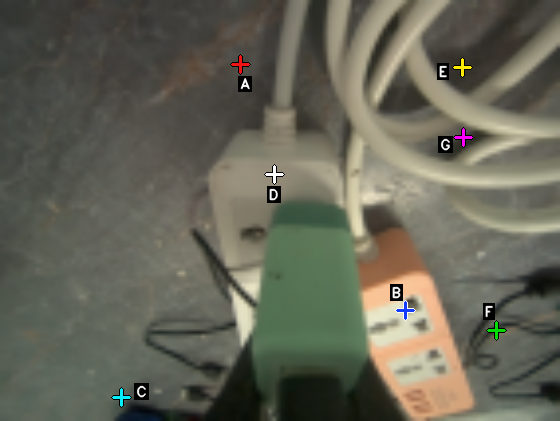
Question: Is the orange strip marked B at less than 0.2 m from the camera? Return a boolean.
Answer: true

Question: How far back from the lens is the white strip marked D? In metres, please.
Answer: 0.088

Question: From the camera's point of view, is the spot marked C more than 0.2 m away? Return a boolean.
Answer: true

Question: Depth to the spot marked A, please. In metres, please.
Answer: 0.092

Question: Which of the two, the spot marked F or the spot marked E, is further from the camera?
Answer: spot marked F

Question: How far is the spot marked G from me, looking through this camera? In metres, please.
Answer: 0.098

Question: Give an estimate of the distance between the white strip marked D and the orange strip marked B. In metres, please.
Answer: 0.094

